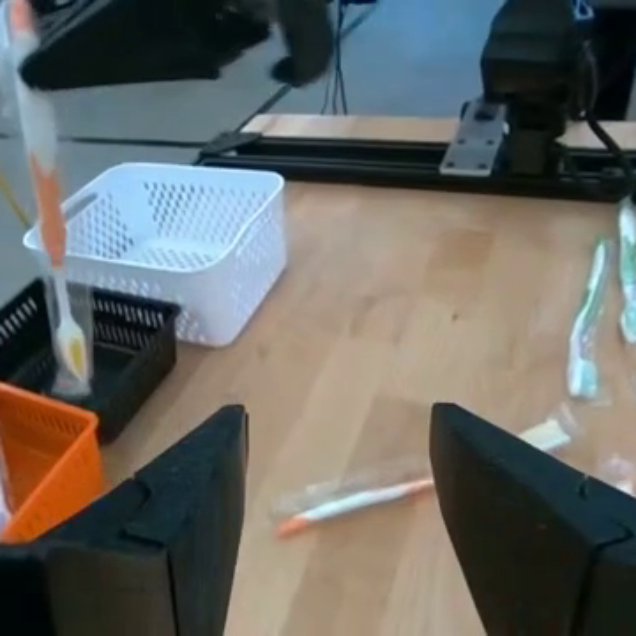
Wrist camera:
Which vertical edge of the frame is the closest one to the orange-and-white toothbrush at [36, 108], right or left? left
Suppose someone pokes the orange-and-white toothbrush at [36, 108] so it slides left in the picture; does it go toward the centre or away from the centre of the frame? away from the centre
